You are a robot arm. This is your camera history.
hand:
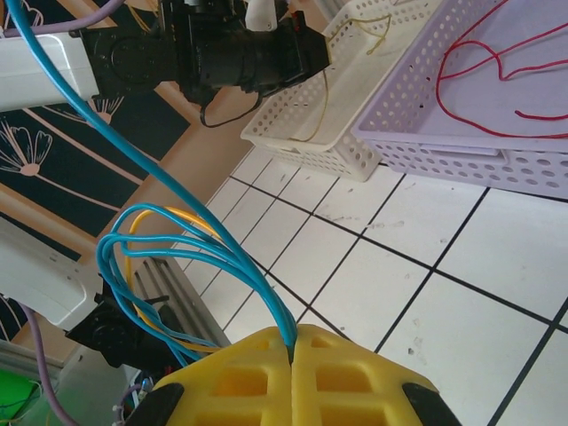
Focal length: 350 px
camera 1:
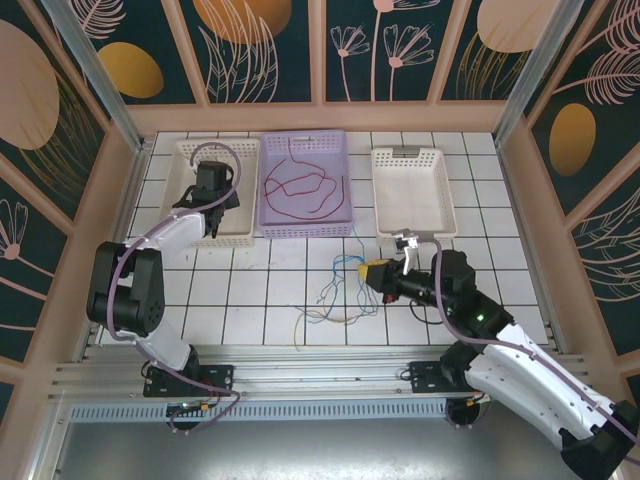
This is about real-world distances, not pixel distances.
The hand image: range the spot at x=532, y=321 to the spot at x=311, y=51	33.9 cm.
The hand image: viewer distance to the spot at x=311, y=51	40.1 cm.
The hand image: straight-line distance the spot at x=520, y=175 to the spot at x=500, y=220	4.4 cm.
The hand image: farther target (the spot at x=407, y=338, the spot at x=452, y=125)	The spot at x=452, y=125.
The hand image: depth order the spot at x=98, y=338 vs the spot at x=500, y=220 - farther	The spot at x=98, y=338.
